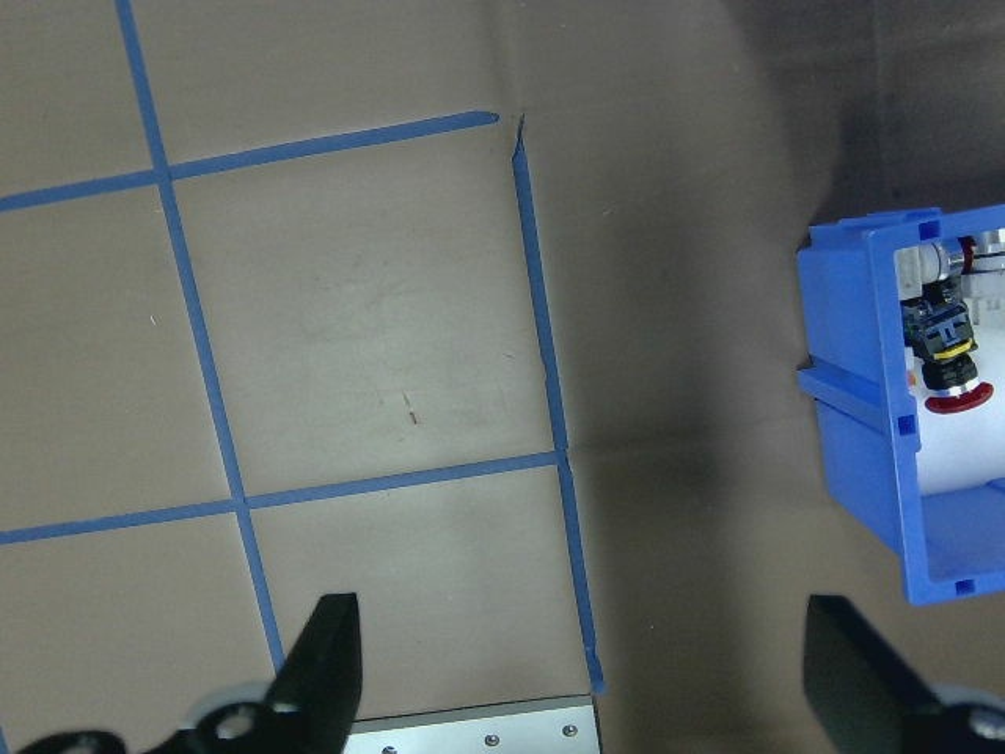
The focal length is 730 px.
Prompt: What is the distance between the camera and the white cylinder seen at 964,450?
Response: about 0.489 meters

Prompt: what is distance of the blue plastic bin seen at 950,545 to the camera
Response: about 0.423 meters

